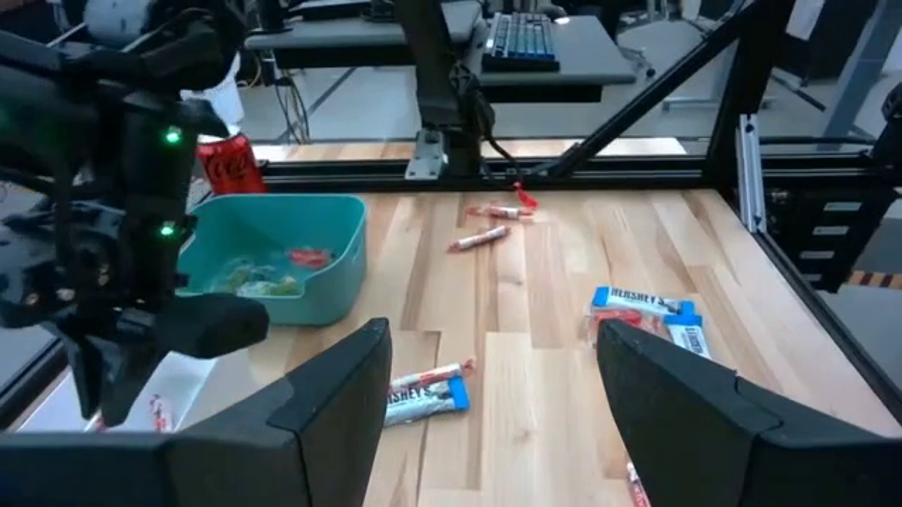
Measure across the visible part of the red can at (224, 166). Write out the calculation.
True span ~ 6.2 cm
Edge pixels: (206, 173), (254, 157)
Span in the image = sqrt((254 - 206)**2 + (173 - 157)**2) = 51 px
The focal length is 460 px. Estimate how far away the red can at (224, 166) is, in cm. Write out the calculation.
Depth = focal length * true span / span in the image = 460 * 6.2 / 51 = 55.9 cm
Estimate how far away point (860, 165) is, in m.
0.627
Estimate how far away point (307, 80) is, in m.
3.906
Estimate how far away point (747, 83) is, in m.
0.551
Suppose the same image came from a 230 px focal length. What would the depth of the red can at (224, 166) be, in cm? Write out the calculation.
Depth = focal length * true span / span in the image = 230 * 6.2 / 51 = 28.0 cm
